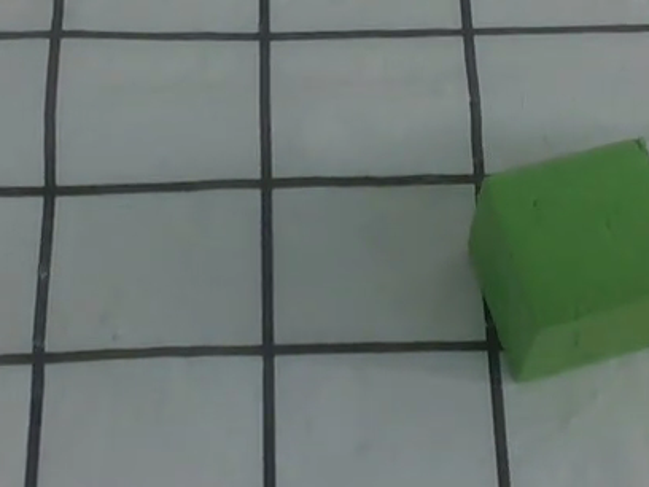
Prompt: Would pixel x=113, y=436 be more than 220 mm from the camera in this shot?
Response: Yes

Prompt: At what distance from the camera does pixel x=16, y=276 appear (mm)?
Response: 317 mm

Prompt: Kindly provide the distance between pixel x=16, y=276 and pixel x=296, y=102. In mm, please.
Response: 76 mm

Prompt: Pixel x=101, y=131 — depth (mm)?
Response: 333 mm

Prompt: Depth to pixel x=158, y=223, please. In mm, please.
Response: 323 mm

